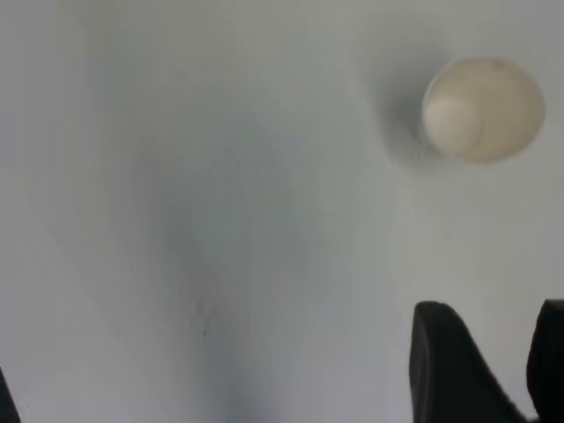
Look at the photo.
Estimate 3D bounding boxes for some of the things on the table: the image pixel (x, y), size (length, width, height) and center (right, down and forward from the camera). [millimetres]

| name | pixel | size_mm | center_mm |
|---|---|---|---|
| white paper cup | [474, 109] | [92, 89, 53] | [179, -95, 491] |

